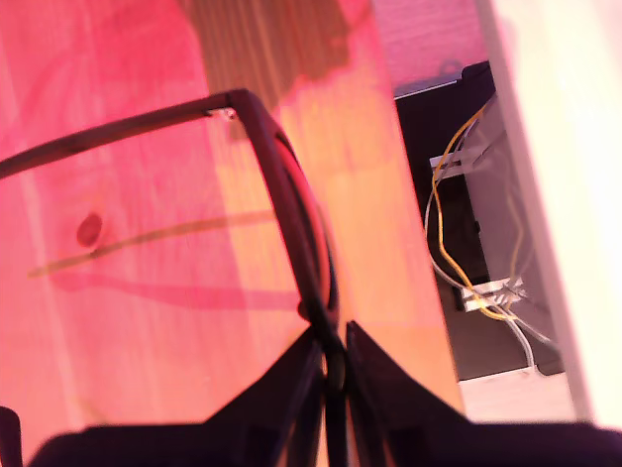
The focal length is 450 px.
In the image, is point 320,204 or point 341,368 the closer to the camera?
point 341,368

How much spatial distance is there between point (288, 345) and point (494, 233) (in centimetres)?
62.3

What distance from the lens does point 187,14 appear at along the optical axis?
208mm

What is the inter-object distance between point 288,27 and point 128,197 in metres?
0.106

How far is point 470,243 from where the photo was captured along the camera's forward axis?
78.1 cm

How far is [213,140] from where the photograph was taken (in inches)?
8.08

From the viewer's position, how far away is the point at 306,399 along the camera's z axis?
0.096 meters

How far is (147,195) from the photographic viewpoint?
0.207 metres

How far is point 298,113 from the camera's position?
0.202m

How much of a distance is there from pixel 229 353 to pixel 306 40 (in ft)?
0.475

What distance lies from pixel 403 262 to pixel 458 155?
25.24 inches

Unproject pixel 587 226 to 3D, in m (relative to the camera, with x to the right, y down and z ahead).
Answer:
(0.113, -0.003, 0.181)

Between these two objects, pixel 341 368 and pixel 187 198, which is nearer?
pixel 341 368

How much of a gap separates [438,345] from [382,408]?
4.72 inches

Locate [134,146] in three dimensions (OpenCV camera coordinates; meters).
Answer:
(-0.081, -0.040, 0.208)

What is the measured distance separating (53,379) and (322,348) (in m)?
0.160

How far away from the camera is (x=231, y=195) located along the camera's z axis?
0.204 metres

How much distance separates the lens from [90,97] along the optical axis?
211 millimetres

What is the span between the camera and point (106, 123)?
209mm

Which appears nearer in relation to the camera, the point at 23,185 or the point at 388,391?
the point at 388,391

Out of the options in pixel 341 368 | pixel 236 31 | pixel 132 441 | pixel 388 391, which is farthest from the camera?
pixel 236 31

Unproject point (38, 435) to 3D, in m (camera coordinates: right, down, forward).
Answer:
(-0.127, 0.094, 0.209)

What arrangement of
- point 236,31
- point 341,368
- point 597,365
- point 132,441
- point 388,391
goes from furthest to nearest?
point 236,31 > point 597,365 > point 341,368 > point 388,391 > point 132,441
